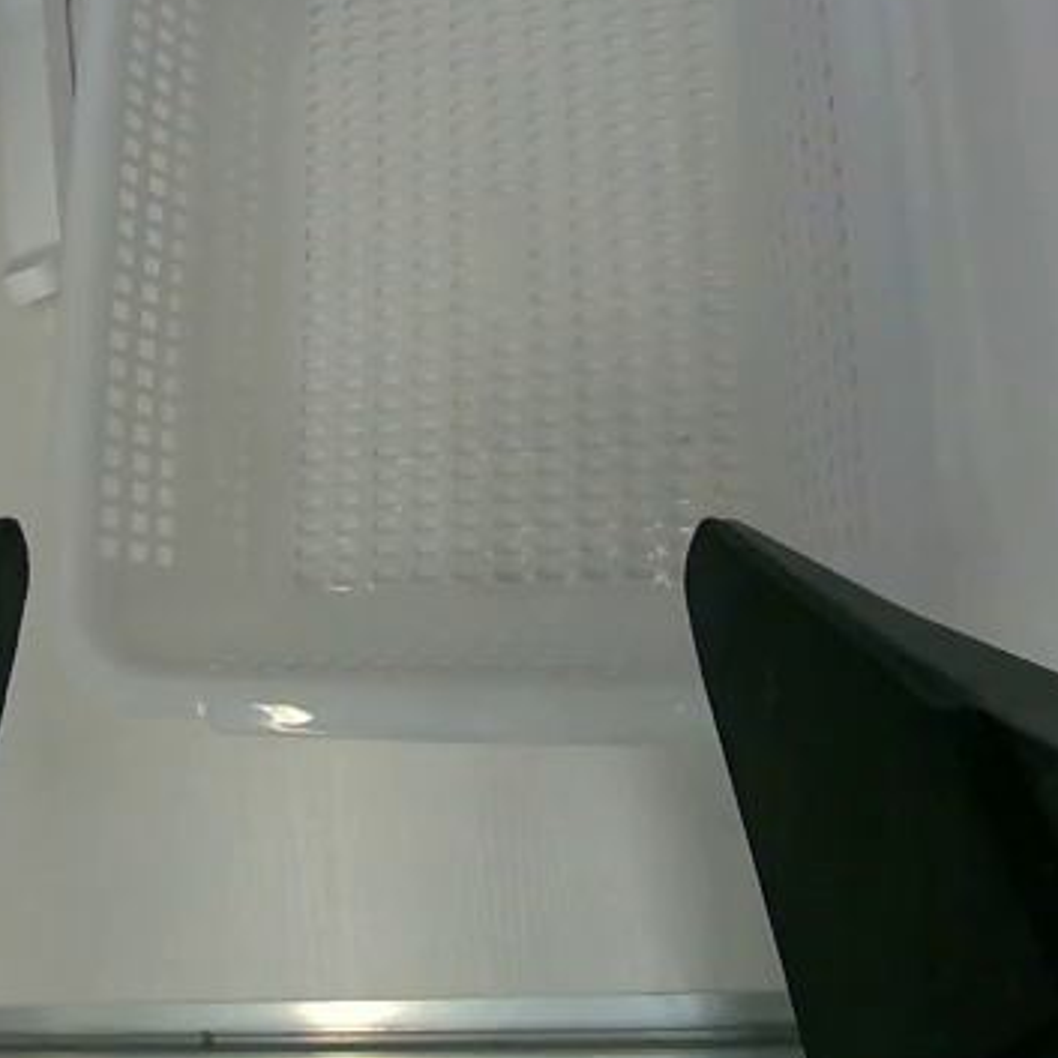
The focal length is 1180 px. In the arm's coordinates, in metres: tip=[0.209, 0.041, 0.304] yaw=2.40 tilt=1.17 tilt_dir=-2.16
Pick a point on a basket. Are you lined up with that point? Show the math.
Basket: at (484, 205)
Where the gripper would land if it went straight down: (642, 656)
Error right in the picture ≈ -0.050 m
Error up in the picture ≈ 0.177 m
Picture right, in the arm's axes = (cos(yaw), sin(yaw)) = (cos(2.40), sin(2.40)) = (-0.737, 0.675)
Picture up, in the arm's axes = (-sin(yaw), cos(yaw)) = (-0.675, -0.737)
Move = error right × picture right + error up × picture up = -0.050 × (-0.737, 0.675) + 0.177 × (-0.675, -0.737) = (-0.083, -0.164) m
Target = tip + move = (0.209, 0.041) + (-0.083, -0.164) = (0.126, -0.123) m
Distance to move = √((-0.083)² + (-0.164)²) = 0.184 m
Lined up (within 0.02 m)? 0.184 ≥ 0.02, so no
